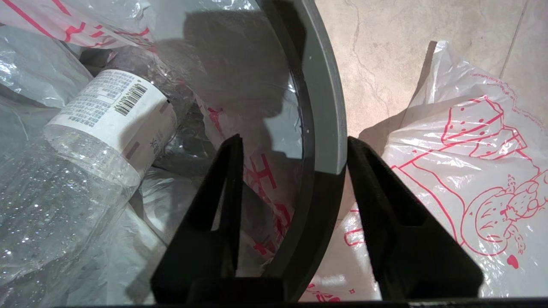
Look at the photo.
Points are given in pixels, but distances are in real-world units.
**Please determine how far apart the spot at pixel column 342, row 229 and the spot at pixel column 482, row 203 are.**
177 millimeters

**Which is the closer of the two, the spot at pixel column 418, row 25 or the spot at pixel column 342, row 229?**
The spot at pixel column 342, row 229

**How far into the scene is the spot at pixel column 393, row 146, counting from the camera?**
332 millimeters

**Any idea how far the spot at pixel column 418, row 25 is from the spot at pixel column 504, row 250?**
317 millimeters

**how far away is the spot at pixel column 482, row 203 from the camera in this shot**
332 millimeters

**Estimate the distance from the camera to the spot at pixel column 486, row 150.**
320 millimeters

**I need to know: is the spot at pixel column 414, row 139 over 170 millimeters from the camera? (Y/N)**
Y

